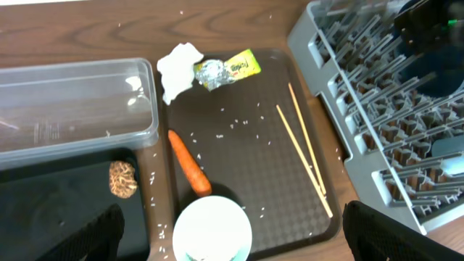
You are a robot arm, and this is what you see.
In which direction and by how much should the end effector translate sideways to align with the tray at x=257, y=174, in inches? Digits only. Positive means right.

+1.7

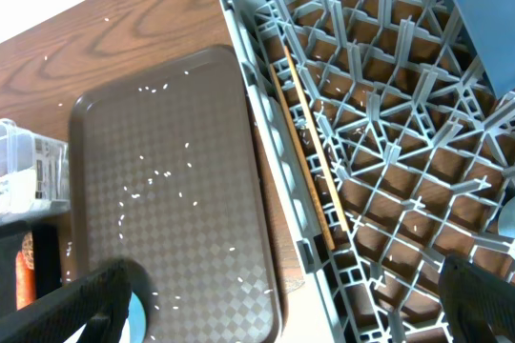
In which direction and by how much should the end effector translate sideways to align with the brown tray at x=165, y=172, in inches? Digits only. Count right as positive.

-6.6

